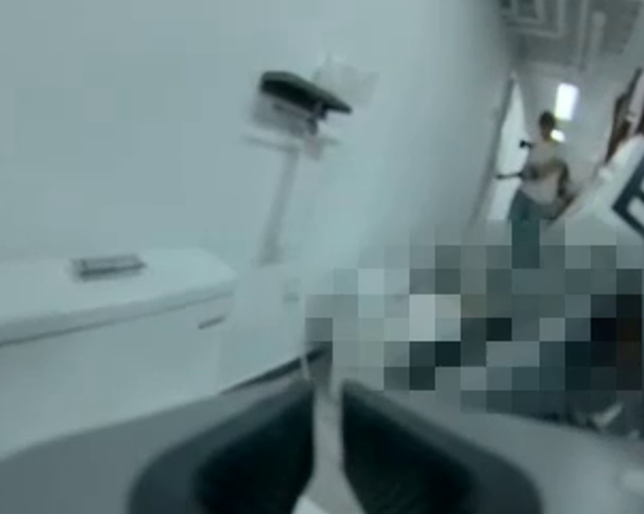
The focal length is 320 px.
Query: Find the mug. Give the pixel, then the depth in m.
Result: I don't see a mug.
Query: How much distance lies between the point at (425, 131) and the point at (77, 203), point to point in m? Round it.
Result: Approximately 1.54 meters
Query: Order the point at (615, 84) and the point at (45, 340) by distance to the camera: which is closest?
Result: The point at (45, 340)
